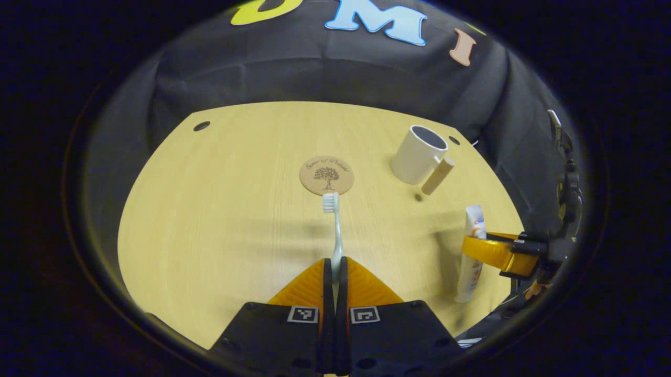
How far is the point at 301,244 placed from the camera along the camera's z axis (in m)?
0.204

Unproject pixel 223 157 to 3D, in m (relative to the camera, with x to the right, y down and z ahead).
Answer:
(-0.227, -0.084, 0.278)

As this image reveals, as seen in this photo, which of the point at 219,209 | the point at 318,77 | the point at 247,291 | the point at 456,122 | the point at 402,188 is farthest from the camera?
the point at 456,122

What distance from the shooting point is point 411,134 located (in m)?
0.254

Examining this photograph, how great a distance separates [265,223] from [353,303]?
0.177 m

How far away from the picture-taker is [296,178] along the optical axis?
0.892 feet

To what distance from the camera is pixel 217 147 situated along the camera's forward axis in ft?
0.968

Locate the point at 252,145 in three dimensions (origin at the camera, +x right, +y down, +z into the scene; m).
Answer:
(-0.175, -0.115, 0.310)

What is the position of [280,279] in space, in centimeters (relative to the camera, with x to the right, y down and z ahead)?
(-6.6, 11.8, 17.0)

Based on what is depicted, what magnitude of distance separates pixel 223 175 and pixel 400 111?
74.6cm

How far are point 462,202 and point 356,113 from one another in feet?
1.406

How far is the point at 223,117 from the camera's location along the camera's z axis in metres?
0.389

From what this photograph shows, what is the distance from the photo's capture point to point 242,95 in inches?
20.00

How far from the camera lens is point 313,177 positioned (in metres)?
0.276

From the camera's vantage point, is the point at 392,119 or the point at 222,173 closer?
the point at 222,173

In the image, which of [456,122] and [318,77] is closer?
[318,77]

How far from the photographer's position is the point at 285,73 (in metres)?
0.461

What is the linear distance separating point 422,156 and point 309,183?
0.197 m

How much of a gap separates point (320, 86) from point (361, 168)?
497mm

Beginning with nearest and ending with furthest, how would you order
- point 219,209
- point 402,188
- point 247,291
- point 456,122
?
point 247,291
point 219,209
point 402,188
point 456,122

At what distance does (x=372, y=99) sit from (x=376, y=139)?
367 mm

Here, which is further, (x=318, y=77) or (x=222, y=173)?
(x=318, y=77)

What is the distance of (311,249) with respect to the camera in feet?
0.663
